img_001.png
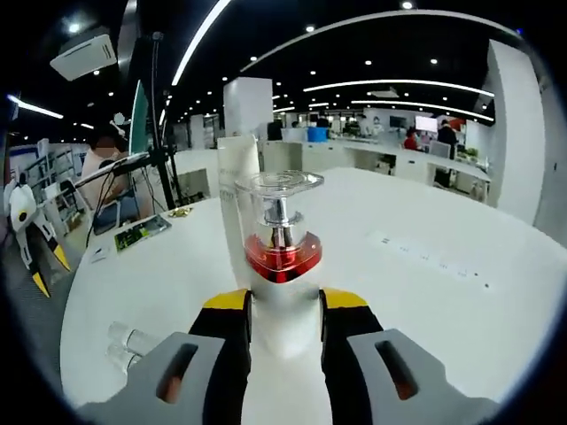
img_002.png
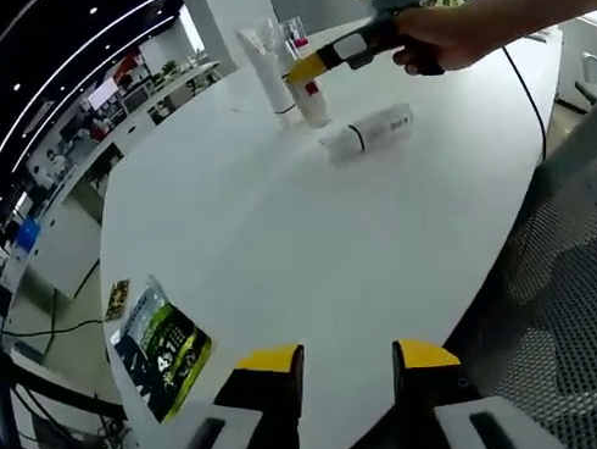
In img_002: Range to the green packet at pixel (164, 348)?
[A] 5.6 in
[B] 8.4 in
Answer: [B] 8.4 in
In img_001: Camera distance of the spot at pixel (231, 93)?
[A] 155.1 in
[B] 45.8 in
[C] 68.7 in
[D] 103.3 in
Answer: [A] 155.1 in
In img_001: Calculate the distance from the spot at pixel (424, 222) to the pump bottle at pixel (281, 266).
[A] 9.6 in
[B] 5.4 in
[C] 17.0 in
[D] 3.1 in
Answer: [C] 17.0 in
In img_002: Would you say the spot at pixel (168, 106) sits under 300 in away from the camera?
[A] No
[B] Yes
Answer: [B] Yes
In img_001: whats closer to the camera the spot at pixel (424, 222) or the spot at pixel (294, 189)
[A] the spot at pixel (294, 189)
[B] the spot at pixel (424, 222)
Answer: [A] the spot at pixel (294, 189)
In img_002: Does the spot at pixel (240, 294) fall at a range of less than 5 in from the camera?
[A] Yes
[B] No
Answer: [B] No
